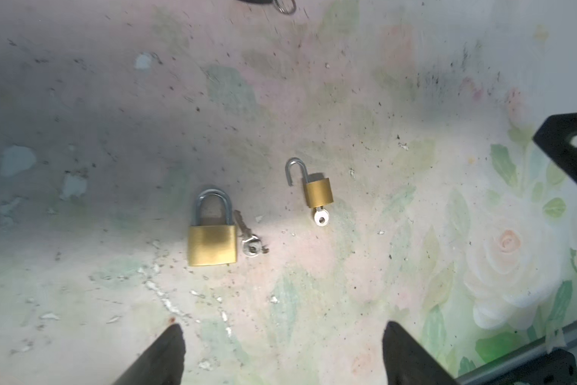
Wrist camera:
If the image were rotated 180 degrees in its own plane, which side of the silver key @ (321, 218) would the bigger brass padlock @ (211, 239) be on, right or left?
right
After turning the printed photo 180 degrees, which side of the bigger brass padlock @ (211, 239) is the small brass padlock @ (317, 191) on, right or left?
left
